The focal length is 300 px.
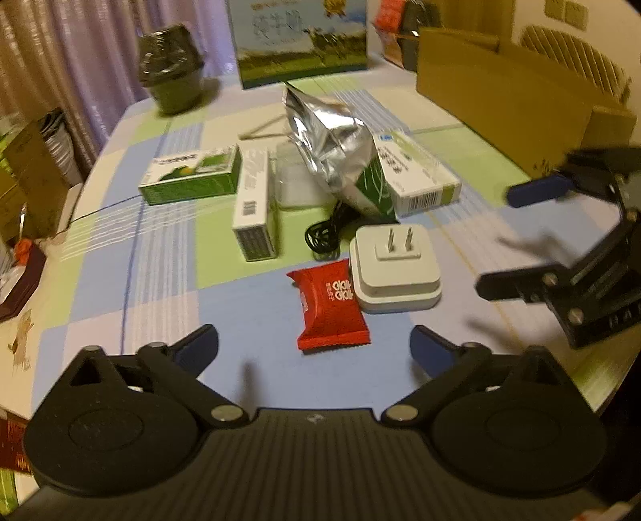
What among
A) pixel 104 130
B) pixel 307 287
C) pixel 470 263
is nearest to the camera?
pixel 307 287

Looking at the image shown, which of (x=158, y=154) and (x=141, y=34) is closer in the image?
(x=158, y=154)

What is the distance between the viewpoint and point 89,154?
1.182 m

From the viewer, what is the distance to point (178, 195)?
303 millimetres

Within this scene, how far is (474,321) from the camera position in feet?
0.627

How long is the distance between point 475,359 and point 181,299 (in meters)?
0.213

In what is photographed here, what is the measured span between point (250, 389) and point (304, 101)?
0.250 metres

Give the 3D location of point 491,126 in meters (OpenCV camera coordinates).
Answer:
(0.242, -0.178, 0.332)

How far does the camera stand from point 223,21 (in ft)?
3.416

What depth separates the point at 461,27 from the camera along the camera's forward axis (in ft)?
2.137

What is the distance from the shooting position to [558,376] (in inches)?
2.38

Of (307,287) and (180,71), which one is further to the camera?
(180,71)

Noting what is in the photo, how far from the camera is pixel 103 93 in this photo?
103.9 centimetres

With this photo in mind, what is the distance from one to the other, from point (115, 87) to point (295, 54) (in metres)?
1.184

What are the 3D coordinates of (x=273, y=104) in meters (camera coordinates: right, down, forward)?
(-0.071, -0.255, 0.457)

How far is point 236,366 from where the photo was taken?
0.185 meters

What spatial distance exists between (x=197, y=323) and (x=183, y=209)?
14.7 cm

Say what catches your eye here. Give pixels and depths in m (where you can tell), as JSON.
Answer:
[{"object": "checked tablecloth", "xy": [160, 289], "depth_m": 0.231}, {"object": "coiled black cable", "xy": [324, 237]}, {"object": "white plug adapter", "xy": [395, 266], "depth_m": 0.195}]
